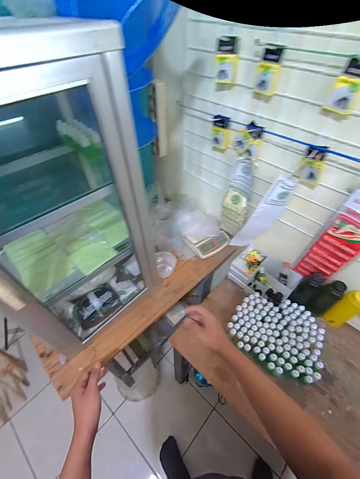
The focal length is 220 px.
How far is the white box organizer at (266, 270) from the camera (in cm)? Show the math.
Edge pixels: (236, 257), (289, 295)
Actual size ~ 25.8 cm
Size in pixels = sqrt((289 - 236)**2 + (295 - 257)**2) = 65 px
Distance = focal length * actual size / size in pixels = 220 * 25.8 / 65 = 87.3 cm
